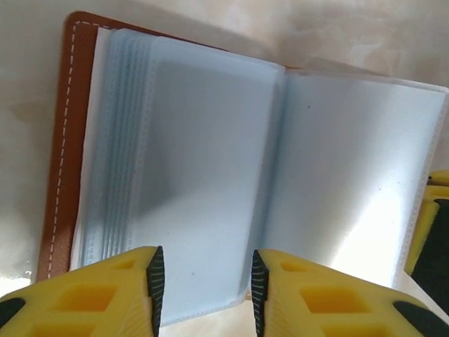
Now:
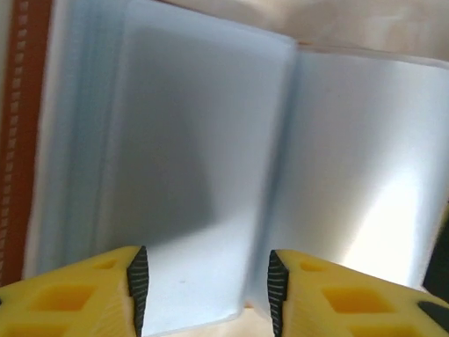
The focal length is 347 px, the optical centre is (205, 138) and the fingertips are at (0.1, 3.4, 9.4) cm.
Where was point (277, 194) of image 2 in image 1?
[274, 196]
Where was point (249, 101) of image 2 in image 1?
[243, 118]
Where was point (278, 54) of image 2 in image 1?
[269, 78]
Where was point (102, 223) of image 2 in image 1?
[131, 226]
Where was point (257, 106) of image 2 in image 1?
[249, 123]
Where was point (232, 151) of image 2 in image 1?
[229, 161]
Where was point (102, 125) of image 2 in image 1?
[132, 144]
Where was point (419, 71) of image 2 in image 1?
[388, 89]
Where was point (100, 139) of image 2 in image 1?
[130, 156]
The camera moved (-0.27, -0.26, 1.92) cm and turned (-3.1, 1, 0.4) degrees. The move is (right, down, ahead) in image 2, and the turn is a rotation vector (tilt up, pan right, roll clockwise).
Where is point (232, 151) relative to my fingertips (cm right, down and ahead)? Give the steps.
In image 1: (229, 161)
Lens distortion: small
Corrected for the turn = (229, 161) rotated by (3.1, -1, -0.4) degrees = (223, 142)
Shift in x = 223 - 232 = -9 px, too small to triangulate
Estimated depth ~ 10.4 cm
Right of the camera = (x - centre x) * depth / focal length = (232 - 205) * 10.4 / 347 = 0.8 cm
Down from the camera = (y - centre y) * depth / focal length = (151 - 138) * 10.4 / 347 = 0.4 cm
Offset = (right, down, depth) - fingertips = (0.8, 0.4, 10.4) - (0.1, 3.4, 9.4) = (0.7, -3.0, 1.0) cm
Would the fingertips close on that exact spot? no
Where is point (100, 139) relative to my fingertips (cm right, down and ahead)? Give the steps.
In image 1: (130, 156)
Lens distortion: too large to triangulate
Estimated depth ~ 8.8 cm
Right of the camera = (x - centre x) * depth / focal length = (100 - 205) * 8.8 / 347 = -2.7 cm
Down from the camera = (y - centre y) * depth / focal length = (139 - 138) * 8.8 / 347 = 0.0 cm
Offset = (right, down, depth) - fingertips = (-2.7, 0.0, 8.8) - (0.1, 3.4, 9.4) = (-2.8, -3.4, -0.6) cm
Would the fingertips close on that exact spot? no
